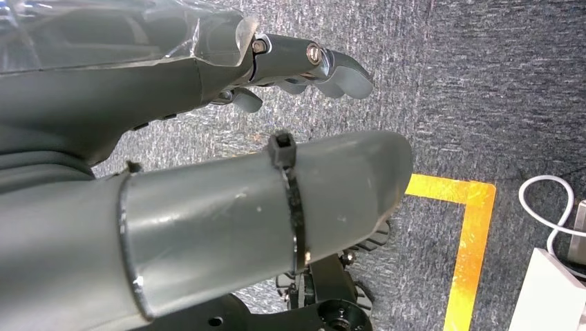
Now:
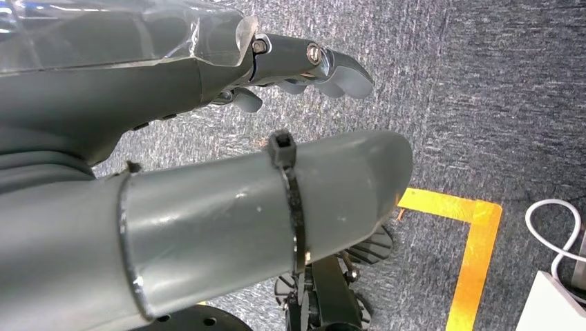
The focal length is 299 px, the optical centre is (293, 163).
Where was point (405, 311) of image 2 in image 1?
[406, 296]
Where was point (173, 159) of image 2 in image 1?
[170, 159]
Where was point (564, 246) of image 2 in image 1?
[559, 221]
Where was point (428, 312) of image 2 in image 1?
[428, 295]
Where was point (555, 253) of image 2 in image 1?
[551, 229]
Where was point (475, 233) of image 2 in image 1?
[470, 214]
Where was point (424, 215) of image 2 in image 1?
[419, 199]
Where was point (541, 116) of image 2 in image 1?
[529, 94]
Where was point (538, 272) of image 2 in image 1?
[535, 249]
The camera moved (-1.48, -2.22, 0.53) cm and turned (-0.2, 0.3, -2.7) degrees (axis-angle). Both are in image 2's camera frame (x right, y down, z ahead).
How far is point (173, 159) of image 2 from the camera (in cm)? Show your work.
Same point in image 1: (170, 159)
Lens distortion: small
Without the rotation = (170, 159) rotated by (0.2, -0.3, 2.7) degrees = (169, 152)
Parallax in y = 152 - 159 = -7 px, too small to triangulate
Depth by eye ≈ 88.6 cm
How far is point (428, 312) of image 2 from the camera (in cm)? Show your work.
Same point in image 1: (428, 295)
Lens distortion: small
Without the rotation = (428, 295) rotated by (0.2, -0.3, 2.7) degrees = (420, 300)
Parallax in y = 300 - 312 = -12 px
Pixels from centre = 300 - 163 = 137 px
Depth = (focal length · move down - pixels from centre · move ahead) / parallax = (299 · (-2.22) - 137 · 0.53) / (-12) = (-663.78 - 72.61) / (-12) = -736.39 / (-12) = 61.4 cm
